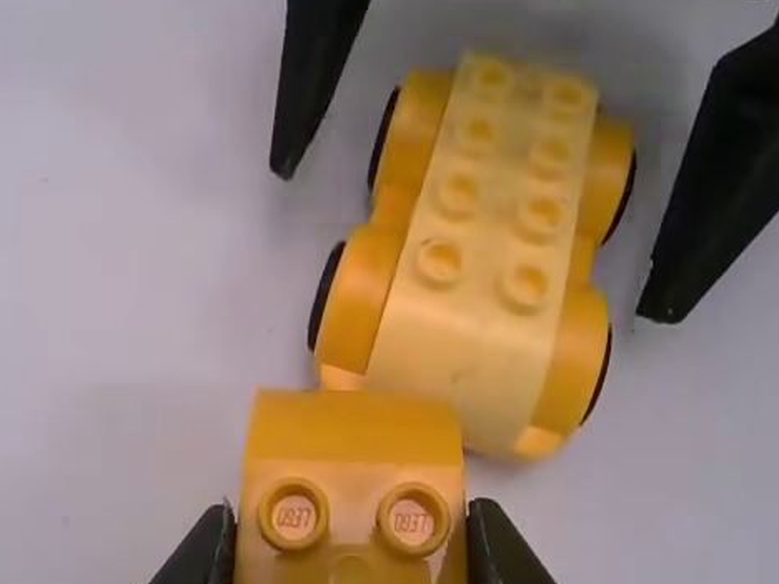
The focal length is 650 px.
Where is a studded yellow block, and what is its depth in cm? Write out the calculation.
Location: (338, 551)
Edge pixels: (237, 546), (465, 546)
Size in pixels = 465 - 237 = 228 px
Physical size ~ 3.1 cm
Depth = focal length * physical size / size in pixels = 650 * 3.1 / 228 = 8.8 cm
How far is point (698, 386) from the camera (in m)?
0.158
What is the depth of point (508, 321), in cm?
12.2
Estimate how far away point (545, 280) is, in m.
0.125
